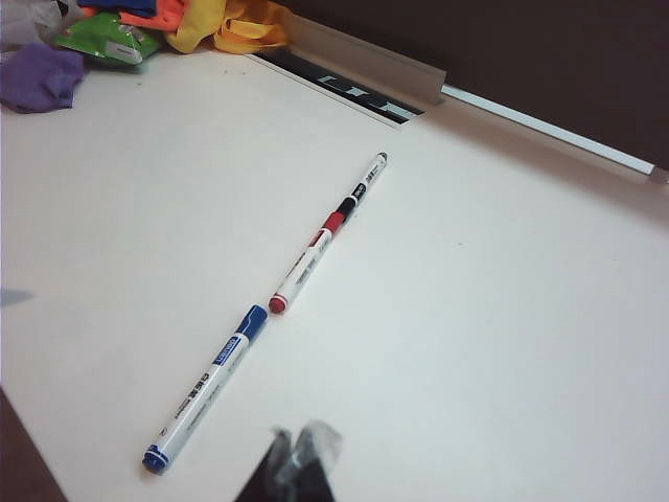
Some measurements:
what's the forward distance to the red-ended white marker at (284, 297) from the fingertips along the gripper's pointing direction
A) 0.270 metres
B) 0.379 metres
Answer:
A
Aligning with the blue marker at (161, 454). Lateral correction? Vertical correction?
A) 0.110 metres to the left; 0.193 metres down
B) 0.110 metres to the right; 0.193 metres up
C) 0.110 metres to the left; 0.193 metres up
D) 0.110 metres to the right; 0.193 metres down
Answer:
A
Where's the red-ended white marker at (284, 297) relative to the claw, left or right?
A) right
B) left
Answer:
B
if the hand moves 0.3 metres straight ahead, does it still fall short of the blue marker at (161, 454)
A) No
B) Yes
Answer:
A
